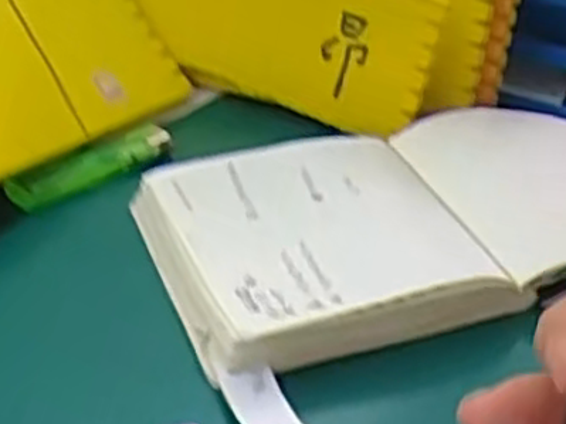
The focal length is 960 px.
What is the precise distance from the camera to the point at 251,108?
20.46 inches

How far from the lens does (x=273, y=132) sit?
0.516m

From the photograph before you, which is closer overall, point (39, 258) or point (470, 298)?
point (470, 298)

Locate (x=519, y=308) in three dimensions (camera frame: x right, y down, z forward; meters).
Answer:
(0.094, 0.038, 0.370)

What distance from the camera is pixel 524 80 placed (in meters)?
0.528

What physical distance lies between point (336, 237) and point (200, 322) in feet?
0.212

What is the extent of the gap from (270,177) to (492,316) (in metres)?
0.116

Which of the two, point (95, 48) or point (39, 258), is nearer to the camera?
point (39, 258)

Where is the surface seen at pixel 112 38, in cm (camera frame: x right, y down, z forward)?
(-8.5, -8.8, 50.6)

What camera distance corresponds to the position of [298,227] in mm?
386

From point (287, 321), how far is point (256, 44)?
0.682ft

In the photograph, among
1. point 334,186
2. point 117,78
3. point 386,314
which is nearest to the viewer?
point 386,314

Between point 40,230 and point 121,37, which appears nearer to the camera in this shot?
point 40,230

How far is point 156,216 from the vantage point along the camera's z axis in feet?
1.342

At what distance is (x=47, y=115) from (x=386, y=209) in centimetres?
15.8

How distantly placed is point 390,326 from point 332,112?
170mm

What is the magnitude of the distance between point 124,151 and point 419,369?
184mm

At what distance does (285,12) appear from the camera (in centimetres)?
49.3

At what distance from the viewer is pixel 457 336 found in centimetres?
36.5

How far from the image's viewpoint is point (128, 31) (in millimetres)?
517

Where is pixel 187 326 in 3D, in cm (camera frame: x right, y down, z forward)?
(-3.4, 4.3, 36.0)

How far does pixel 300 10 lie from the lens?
49.1 cm

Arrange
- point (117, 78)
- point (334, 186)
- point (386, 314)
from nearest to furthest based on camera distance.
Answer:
point (386, 314) < point (334, 186) < point (117, 78)
